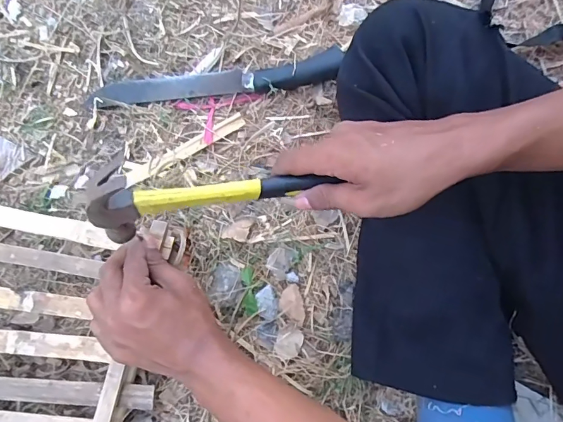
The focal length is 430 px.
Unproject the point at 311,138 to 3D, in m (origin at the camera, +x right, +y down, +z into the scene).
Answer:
(0.034, -0.081, 0.476)

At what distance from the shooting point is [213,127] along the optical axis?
478mm

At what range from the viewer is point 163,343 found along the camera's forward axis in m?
0.342

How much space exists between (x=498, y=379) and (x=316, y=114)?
31.4 cm

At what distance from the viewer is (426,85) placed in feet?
1.154

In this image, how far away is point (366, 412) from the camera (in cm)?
41.4

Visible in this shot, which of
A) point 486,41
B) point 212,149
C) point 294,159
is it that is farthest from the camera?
point 212,149

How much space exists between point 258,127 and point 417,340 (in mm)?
273

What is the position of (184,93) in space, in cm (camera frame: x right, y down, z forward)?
(-10.9, -13.2, 48.3)

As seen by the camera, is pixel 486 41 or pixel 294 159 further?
pixel 486 41

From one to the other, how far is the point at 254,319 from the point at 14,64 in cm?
42.0

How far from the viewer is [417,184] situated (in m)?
0.287

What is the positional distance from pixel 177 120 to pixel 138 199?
195 millimetres

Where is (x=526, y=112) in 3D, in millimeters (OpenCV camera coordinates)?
(161, -65, 283)

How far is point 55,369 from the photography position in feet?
1.383

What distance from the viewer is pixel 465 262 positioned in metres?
0.367

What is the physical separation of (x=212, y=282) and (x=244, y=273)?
0.034 metres

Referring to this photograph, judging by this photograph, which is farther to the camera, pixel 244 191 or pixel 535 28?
pixel 535 28

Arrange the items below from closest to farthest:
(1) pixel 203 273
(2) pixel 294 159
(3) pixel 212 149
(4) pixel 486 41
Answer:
(2) pixel 294 159
(4) pixel 486 41
(1) pixel 203 273
(3) pixel 212 149

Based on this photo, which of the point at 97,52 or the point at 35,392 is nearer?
the point at 35,392

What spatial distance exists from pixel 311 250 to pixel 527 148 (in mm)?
228

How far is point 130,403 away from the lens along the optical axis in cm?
37.3

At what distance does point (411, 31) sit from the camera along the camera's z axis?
35.6 centimetres
